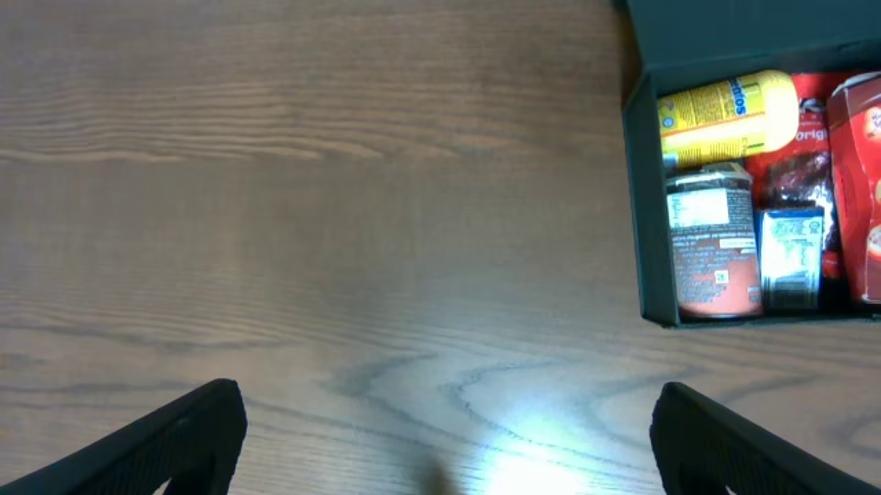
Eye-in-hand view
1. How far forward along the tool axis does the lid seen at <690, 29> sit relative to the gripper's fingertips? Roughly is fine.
About 28 centimetres.
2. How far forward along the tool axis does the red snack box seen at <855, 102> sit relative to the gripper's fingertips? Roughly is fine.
About 23 centimetres.
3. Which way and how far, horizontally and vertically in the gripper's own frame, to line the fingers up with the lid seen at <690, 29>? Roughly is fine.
18 centimetres right / 7 centimetres up.
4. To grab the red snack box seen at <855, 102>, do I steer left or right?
Right.
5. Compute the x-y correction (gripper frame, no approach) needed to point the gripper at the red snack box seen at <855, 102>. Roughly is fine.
27 centimetres right / 3 centimetres up.
